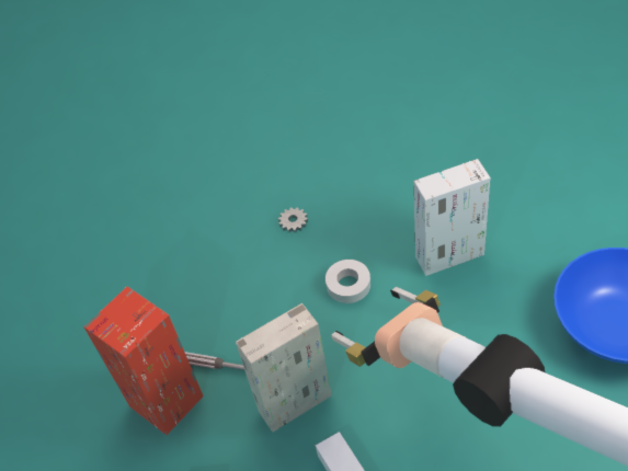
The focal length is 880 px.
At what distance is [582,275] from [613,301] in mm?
56

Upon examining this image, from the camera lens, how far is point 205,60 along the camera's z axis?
1648mm

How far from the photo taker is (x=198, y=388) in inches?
46.76

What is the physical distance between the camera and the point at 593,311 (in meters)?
1.221

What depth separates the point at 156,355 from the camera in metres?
1.069

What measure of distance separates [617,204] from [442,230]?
310 millimetres

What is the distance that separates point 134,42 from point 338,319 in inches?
29.90

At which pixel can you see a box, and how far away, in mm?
(145, 359), 1054 mm

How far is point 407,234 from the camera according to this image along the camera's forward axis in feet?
4.413

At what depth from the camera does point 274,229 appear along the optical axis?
1379 mm

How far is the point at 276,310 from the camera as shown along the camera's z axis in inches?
50.55

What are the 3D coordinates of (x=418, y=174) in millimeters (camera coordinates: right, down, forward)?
(167, -98, 1419)

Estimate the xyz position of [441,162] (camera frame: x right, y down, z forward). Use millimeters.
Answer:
(206, -118, 1430)

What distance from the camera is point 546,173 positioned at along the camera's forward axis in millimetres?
1392

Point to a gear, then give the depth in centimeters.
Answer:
(290, 215), 138.3 centimeters
